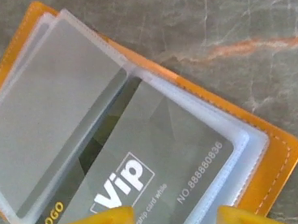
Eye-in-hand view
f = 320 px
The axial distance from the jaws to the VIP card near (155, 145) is 3.9 cm.
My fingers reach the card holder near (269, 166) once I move 3.4 cm right, 0.2 cm up and 2.4 cm forward.
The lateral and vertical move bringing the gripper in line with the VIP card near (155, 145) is 0.8 cm left and 0.1 cm up.
